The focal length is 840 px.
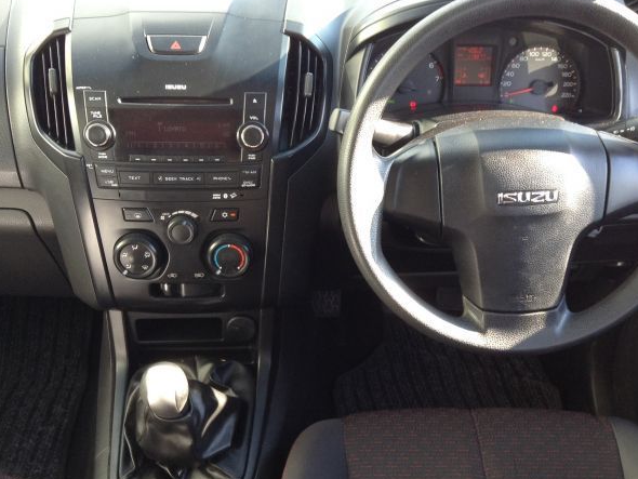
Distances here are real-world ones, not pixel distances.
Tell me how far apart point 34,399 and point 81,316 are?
26cm

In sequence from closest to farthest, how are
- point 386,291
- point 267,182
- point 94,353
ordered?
point 386,291 → point 267,182 → point 94,353

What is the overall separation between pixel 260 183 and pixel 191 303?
25 cm

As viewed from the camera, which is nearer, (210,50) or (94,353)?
(210,50)

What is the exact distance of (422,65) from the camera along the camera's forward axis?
1.30 meters

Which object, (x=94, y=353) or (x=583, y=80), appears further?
(x=94, y=353)

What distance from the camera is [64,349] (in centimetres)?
206

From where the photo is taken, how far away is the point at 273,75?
1.20m

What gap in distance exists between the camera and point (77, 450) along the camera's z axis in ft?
5.81

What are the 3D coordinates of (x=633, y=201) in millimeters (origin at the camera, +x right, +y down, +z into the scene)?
(416, -50, 1101)

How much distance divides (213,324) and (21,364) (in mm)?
791

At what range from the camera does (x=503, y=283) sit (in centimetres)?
106

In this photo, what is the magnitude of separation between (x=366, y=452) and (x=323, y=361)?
0.72 m

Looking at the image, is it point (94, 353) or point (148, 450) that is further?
point (94, 353)

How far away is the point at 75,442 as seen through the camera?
1.79 m

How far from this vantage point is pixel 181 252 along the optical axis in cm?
128

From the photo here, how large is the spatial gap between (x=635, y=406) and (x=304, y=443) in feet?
2.56

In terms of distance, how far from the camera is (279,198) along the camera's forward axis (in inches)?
49.5

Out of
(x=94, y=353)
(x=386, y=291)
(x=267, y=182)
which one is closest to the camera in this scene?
(x=386, y=291)

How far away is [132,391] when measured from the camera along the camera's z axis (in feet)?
4.50

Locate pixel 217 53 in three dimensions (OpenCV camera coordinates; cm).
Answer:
(-14, -26, 120)

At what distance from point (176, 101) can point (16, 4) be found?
319 mm

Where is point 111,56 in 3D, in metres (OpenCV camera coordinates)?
(-0.29, -0.25, 1.19)
